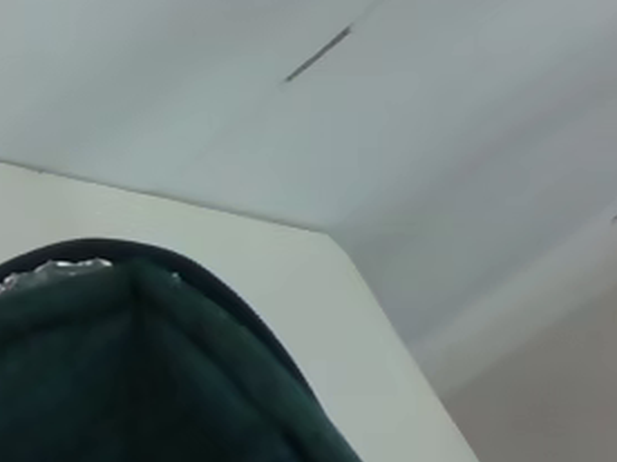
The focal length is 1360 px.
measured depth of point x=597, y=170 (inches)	46.1
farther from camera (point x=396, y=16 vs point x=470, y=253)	point x=470, y=253
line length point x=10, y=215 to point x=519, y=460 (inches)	43.4
